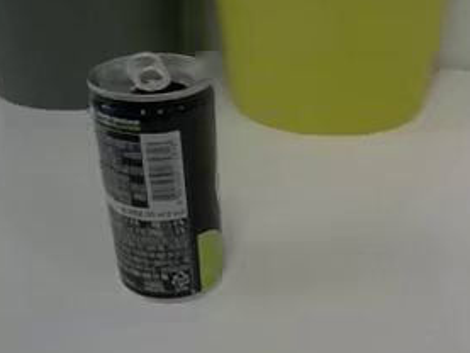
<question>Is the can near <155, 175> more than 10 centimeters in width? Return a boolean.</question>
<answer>False</answer>
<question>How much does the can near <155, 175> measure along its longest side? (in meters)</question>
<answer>0.111 meters.</answer>
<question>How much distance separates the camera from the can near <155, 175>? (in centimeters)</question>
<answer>27.7 centimeters.</answer>
